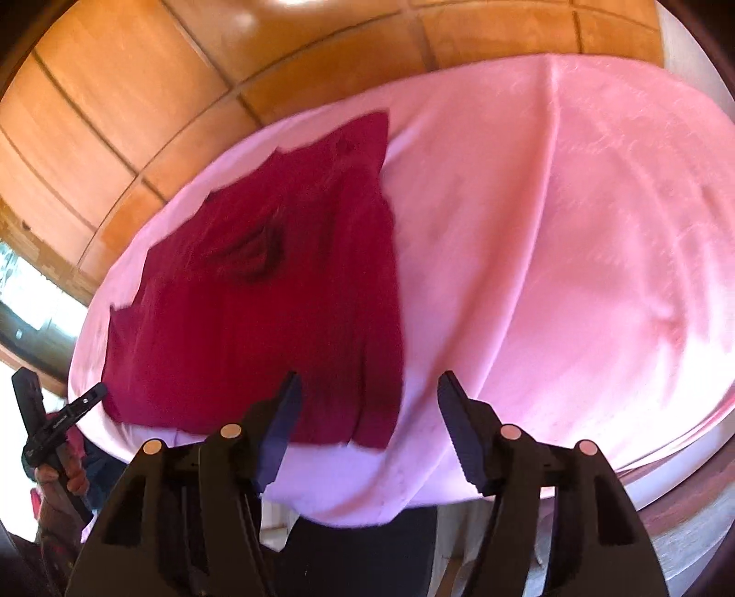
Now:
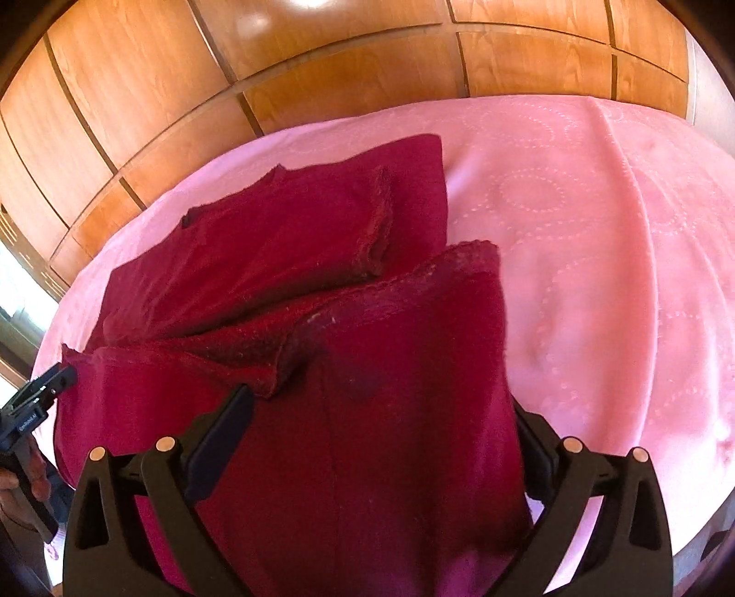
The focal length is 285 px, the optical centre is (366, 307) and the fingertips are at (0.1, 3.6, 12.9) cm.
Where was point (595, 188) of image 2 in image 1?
[520, 128]
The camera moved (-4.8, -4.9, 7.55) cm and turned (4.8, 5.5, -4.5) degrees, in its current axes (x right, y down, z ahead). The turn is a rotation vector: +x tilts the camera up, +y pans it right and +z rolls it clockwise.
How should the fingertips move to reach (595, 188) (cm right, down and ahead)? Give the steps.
Match in image 1: (520, 128)
Lens distortion: too large to triangulate
Depth: about 16.9 cm
Right of the camera: about 19.8 cm
Down from the camera: about -10.2 cm
From the fingertips = (right, down, depth) - fingertips = (19.8, -10.2, 16.9) - (0.1, 3.6, 12.9) = (19.7, -13.8, 4.0) cm
If I closed now, would that point be between the fingertips? no
